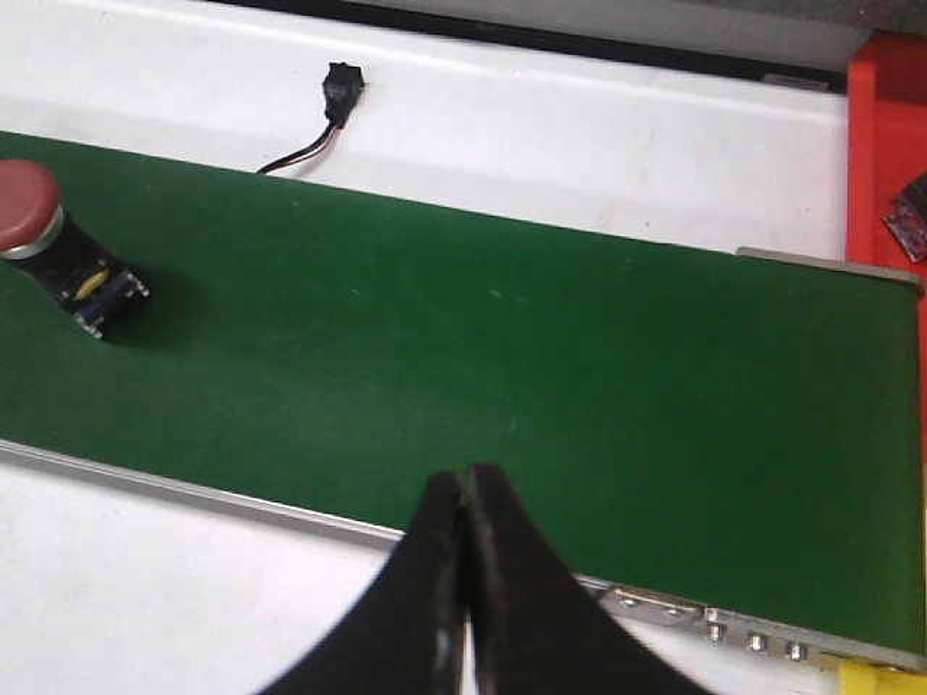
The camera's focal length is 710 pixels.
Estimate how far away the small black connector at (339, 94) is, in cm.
42.6
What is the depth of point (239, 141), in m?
0.44
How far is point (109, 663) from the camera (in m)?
0.32
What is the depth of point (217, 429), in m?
0.29
